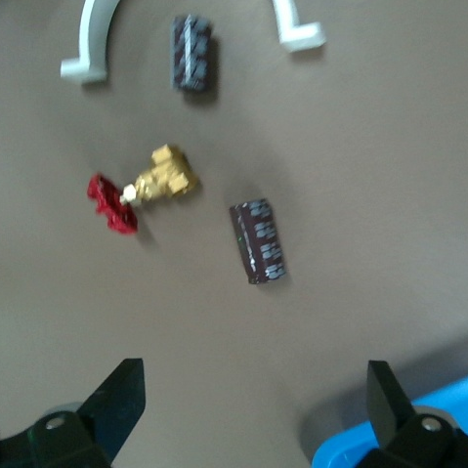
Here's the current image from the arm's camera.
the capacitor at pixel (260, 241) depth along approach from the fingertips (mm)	119
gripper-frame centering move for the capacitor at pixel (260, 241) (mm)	4 left, 49 up
